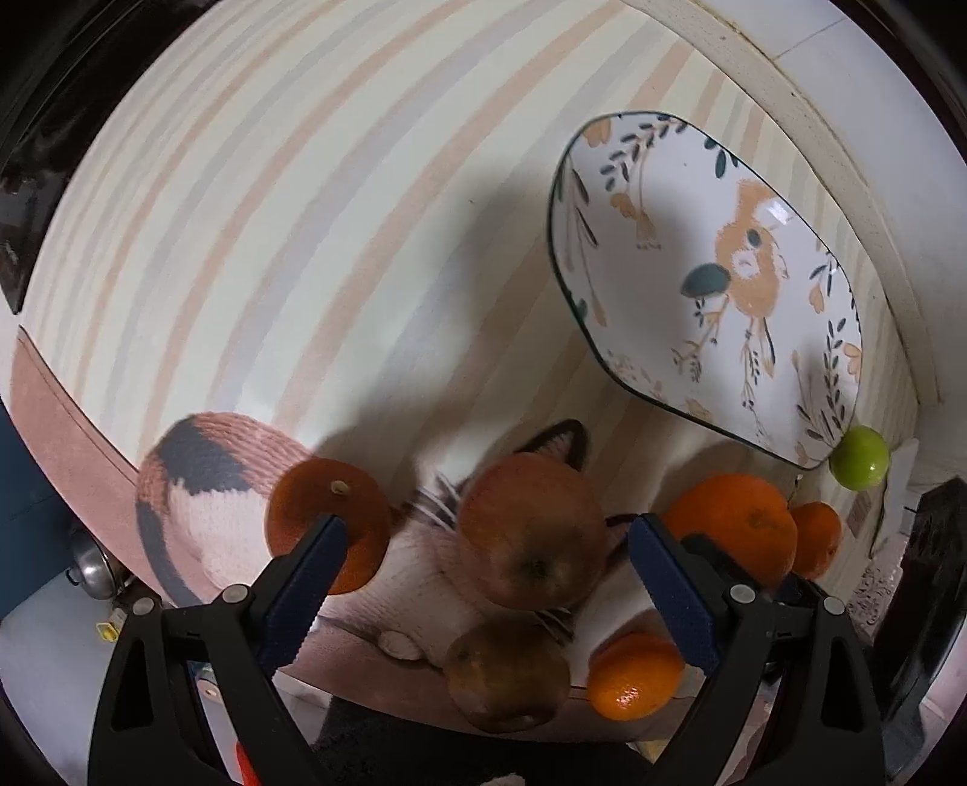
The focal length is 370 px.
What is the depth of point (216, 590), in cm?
15.8
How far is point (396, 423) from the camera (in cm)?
16.2
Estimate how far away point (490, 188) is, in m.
0.154
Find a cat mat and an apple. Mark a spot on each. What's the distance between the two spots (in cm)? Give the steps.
Cat mat: pixel (206, 514), depth: about 15.3 cm
Apple: pixel (532, 532), depth: about 11.9 cm
Offset in the image plane: about 16.7 cm
Depth offset = 15.3 - 11.9 = 3.4 cm
Distance = sqrt(offset in the image plane^2 + depth offset^2) = sqrt(16.7^2 + 3.4^2) = 17.0 cm
